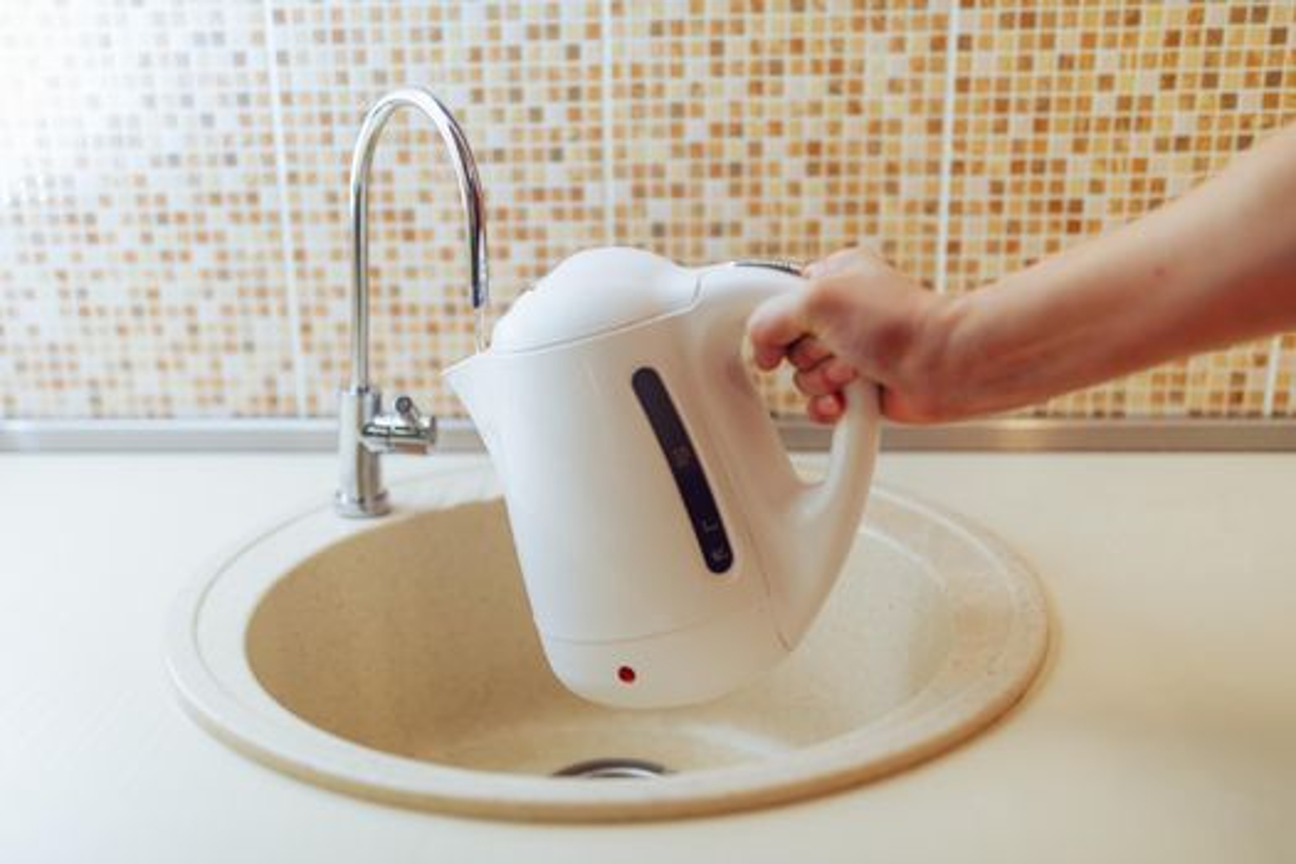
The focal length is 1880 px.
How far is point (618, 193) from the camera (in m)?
1.318
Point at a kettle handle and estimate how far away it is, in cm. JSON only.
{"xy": [764, 462], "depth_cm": 101.1}
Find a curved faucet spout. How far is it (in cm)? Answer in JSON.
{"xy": [361, 393], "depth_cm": 118.7}
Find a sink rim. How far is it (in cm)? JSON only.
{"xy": [581, 798], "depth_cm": 85.9}
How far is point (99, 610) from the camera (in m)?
1.065
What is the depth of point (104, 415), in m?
1.374
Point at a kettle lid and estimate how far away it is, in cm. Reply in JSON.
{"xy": [596, 297], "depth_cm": 98.5}
